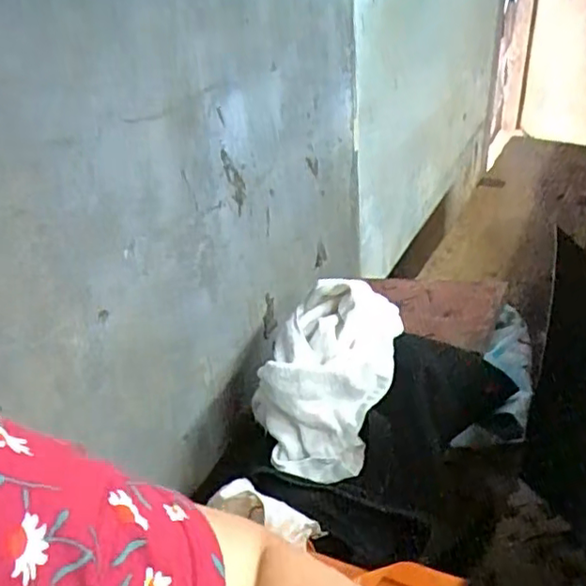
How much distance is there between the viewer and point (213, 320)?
755 mm

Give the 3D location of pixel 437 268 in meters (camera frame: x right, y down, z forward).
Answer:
(0.244, -0.042, 1.054)

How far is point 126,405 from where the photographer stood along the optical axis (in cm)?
64.3

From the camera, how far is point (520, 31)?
2.39 m

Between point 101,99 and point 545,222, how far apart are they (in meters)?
0.91

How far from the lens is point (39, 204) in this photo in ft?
1.65

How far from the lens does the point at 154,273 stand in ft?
2.06

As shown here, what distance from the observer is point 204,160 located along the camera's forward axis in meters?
0.65

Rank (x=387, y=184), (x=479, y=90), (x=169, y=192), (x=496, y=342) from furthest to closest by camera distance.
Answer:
1. (x=479, y=90)
2. (x=387, y=184)
3. (x=496, y=342)
4. (x=169, y=192)

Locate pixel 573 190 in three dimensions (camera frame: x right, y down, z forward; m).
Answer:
(0.573, -0.210, 1.272)

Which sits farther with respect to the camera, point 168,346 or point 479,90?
point 479,90

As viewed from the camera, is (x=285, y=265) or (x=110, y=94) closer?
(x=110, y=94)

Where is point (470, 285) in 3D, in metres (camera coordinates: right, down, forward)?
(0.267, -0.011, 0.932)

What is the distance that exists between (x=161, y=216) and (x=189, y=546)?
16.74 inches

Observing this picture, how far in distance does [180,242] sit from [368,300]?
0.764 ft

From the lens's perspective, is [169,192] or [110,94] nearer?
[110,94]

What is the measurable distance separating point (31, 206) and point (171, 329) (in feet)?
0.75

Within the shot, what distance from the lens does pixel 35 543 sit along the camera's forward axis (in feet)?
0.62

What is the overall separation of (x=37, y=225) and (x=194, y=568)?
1.166 feet

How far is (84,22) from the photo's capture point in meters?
0.42

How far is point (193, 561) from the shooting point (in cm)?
24.1

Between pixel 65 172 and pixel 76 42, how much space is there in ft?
0.34

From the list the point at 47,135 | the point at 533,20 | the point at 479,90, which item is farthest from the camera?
the point at 533,20
